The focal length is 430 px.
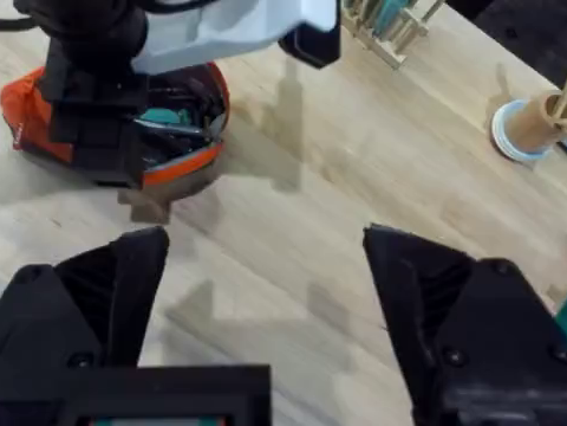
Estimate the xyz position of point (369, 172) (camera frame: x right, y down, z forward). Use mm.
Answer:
(102, -49, 524)

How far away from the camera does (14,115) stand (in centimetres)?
38.4

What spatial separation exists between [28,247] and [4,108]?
5.38 inches

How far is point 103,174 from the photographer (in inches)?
11.43

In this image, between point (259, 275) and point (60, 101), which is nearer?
point (60, 101)

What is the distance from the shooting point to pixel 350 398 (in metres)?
0.469

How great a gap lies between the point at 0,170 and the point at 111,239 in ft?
0.434

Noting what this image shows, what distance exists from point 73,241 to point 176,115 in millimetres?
168

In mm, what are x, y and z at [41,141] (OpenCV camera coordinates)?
(-235, -70, 408)

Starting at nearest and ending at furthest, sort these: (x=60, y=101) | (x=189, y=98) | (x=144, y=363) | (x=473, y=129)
(x=60, y=101)
(x=144, y=363)
(x=189, y=98)
(x=473, y=129)

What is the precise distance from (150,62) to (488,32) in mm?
1814

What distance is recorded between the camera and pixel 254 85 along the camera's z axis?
0.512 m

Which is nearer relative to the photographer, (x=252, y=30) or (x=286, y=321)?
(x=252, y=30)

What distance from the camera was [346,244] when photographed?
1.642ft

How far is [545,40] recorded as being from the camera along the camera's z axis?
1.782 meters

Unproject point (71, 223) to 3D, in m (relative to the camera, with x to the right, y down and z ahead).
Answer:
(-0.219, 0.010, 0.436)

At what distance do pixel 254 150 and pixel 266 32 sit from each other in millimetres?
256

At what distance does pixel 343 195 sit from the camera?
0.511 m

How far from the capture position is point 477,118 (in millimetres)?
576

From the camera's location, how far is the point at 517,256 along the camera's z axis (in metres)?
0.549

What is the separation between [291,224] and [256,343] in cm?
13.4

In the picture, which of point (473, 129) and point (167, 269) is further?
point (473, 129)

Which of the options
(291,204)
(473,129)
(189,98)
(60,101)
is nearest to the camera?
(60,101)
